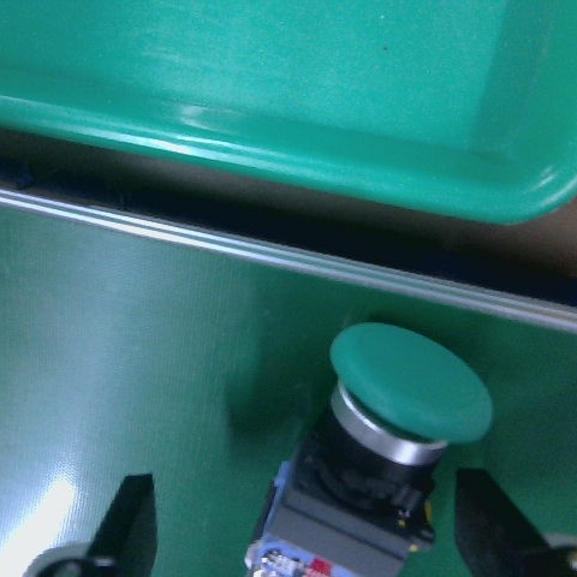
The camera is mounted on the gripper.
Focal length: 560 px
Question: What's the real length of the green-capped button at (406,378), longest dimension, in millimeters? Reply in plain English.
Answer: The estimate for the length of the green-capped button at (406,378) is 41 millimeters.

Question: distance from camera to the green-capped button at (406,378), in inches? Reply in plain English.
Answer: The green-capped button at (406,378) is at a depth of 5.2 inches.

